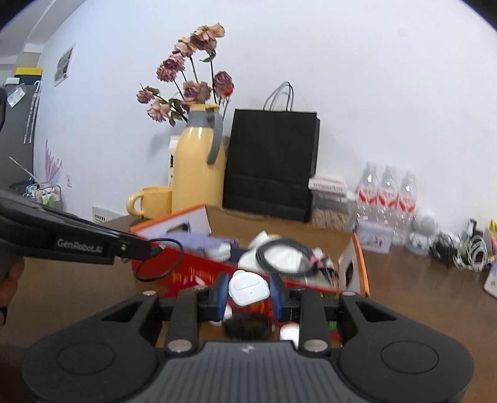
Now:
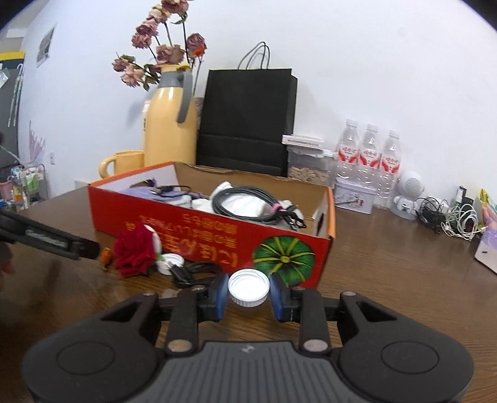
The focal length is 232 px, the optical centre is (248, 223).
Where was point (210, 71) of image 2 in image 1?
[236, 110]
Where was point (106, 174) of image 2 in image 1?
[133, 211]
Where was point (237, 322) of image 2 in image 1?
hidden
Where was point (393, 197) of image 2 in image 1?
[408, 235]
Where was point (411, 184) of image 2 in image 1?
[426, 222]
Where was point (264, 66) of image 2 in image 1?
[289, 106]
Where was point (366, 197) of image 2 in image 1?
[385, 237]
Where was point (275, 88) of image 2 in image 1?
[301, 131]
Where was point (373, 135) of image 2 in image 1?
[391, 176]
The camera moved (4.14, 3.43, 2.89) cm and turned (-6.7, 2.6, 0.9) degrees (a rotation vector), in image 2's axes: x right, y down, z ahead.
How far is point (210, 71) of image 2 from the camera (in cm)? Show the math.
Match in image 1: (236, 110)
Lens distortion: too large to triangulate
Depth by eye ≈ 56.3 cm
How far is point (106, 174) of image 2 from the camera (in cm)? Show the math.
Match in image 1: (133, 211)
Lens distortion: too large to triangulate
Depth by eye ≈ 52.7 cm
